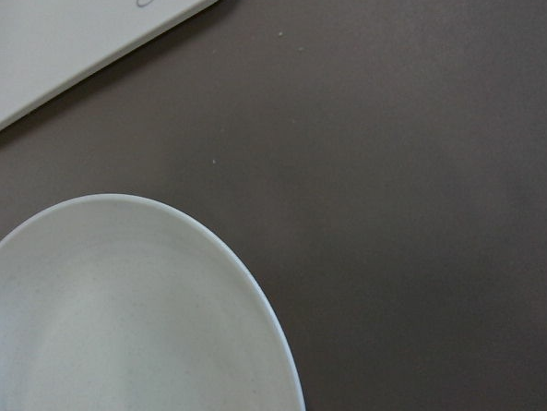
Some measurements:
Pick the farther one: the point at (498, 148) or the point at (227, 8). point at (227, 8)
Of the point at (473, 87) and the point at (295, 114), is the latter farther from the camera? Reply YES or NO. YES
Which sits further from the lens, the point at (71, 356) or the point at (169, 180)? point at (169, 180)
What depth does the camera see the point at (366, 47) at? (in inches) Leave out the unit. 9
From the point at (473, 87), how far is the point at (169, 180)? (in inches) Leave out the unit. 7
